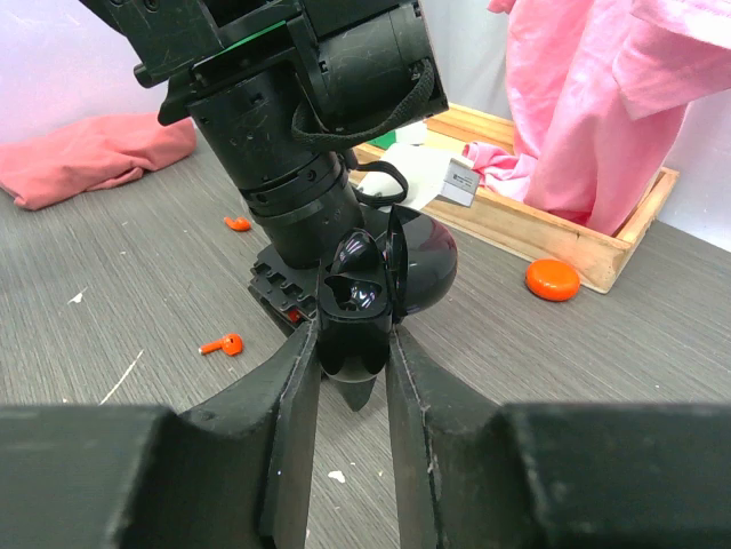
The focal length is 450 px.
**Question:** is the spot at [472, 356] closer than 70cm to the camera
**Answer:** yes

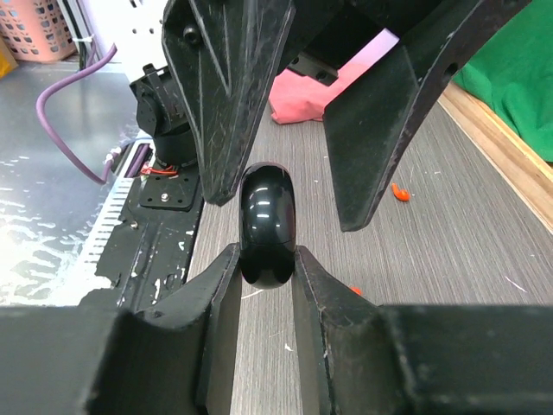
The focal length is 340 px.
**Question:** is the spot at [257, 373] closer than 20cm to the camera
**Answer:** no

